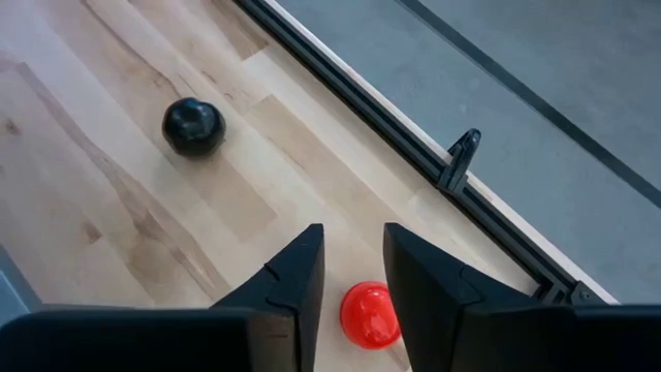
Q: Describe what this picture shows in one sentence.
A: A black gripper is positioned over a light wooden surface with a shiny red round object near its fingers and a dark, glossy round object farther away, beside a black rail and a grey floor.
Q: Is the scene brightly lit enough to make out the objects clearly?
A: Yes, it's well lit.
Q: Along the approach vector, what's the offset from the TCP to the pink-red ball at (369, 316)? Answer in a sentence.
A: Projected onto the approach axis, the distance from the fingertips to the pink-red ball at (369, 316) comes to 0.120 meters.
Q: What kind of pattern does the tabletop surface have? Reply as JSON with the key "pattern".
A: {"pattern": "wood grain"}
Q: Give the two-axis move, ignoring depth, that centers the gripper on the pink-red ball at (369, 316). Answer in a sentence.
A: The in-plane displacement between the gripper axis and the pink-red ball at (369, 316) amounts to 0.022 meters right and 0.139 meters down.
